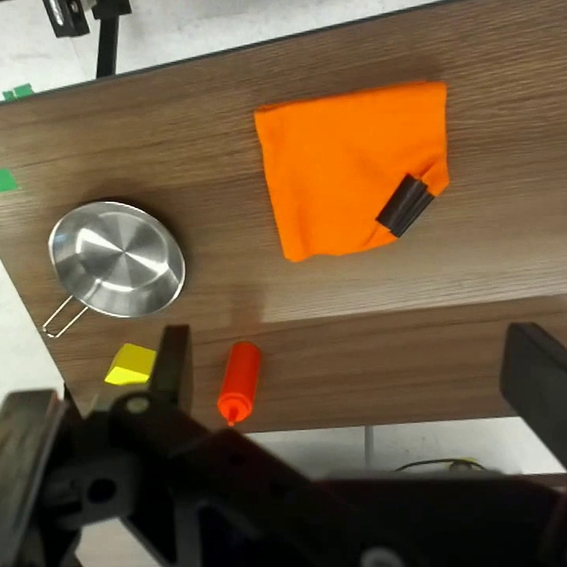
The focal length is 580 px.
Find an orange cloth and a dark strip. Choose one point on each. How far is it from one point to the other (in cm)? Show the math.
Orange cloth: at (346, 162), depth ≈ 50.5 cm
Dark strip: at (405, 204), depth ≈ 50.6 cm
Offset across the image ≈ 6.3 cm
Depth offset = 50.6 - 50.5 = 0.1 cm
Straight-line distance = √(offset across the image² + depth offset²) = √(6.3² + 0.1²) = 6.3 cm
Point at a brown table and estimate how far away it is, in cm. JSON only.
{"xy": [546, 236], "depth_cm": 53.4}
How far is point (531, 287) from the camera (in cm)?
56.6
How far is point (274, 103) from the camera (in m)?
0.50
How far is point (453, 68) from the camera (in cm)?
46.3
